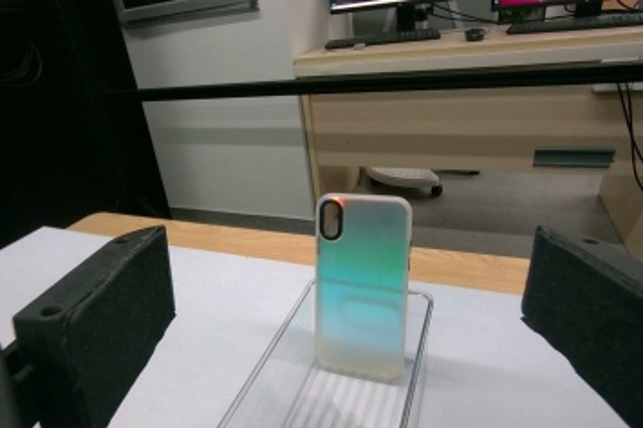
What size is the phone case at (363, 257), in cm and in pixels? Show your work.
Actual size ~ 14.7 cm
Opposite edges: (363, 195), (363, 374)
Size in the image = 374 - 195 = 179 px
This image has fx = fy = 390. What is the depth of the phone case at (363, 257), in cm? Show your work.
Distance = focal length * actual size / size in the image = 390 * 14.7 / 179 = 32.0 cm
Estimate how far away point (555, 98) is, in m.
1.185
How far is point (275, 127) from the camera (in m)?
1.566
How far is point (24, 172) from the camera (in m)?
1.363
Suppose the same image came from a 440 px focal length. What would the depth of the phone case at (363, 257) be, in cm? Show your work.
Distance = focal length * actual size / size in the image = 440 * 14.7 / 179 = 36.1 cm
